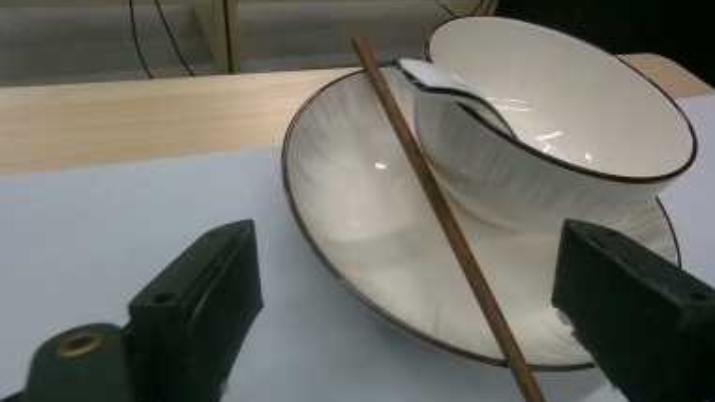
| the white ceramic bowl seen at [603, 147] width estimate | 10.3 centimeters |
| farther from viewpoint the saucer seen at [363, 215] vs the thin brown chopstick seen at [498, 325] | the saucer |
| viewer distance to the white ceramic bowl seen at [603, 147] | 19.4 centimeters |
